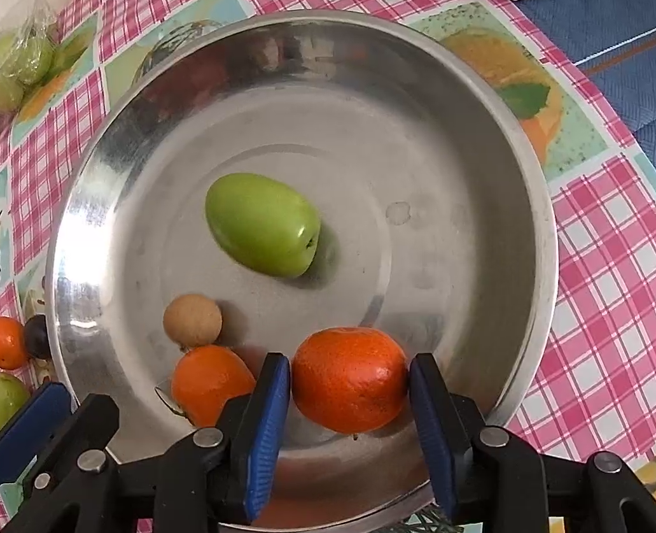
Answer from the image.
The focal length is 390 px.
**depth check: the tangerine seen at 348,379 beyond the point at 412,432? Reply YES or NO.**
NO.

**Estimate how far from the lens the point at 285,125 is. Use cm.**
18.7

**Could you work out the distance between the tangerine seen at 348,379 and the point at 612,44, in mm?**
229

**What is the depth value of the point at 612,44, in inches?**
6.0

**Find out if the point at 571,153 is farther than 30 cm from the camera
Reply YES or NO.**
NO.

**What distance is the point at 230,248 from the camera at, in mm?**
157

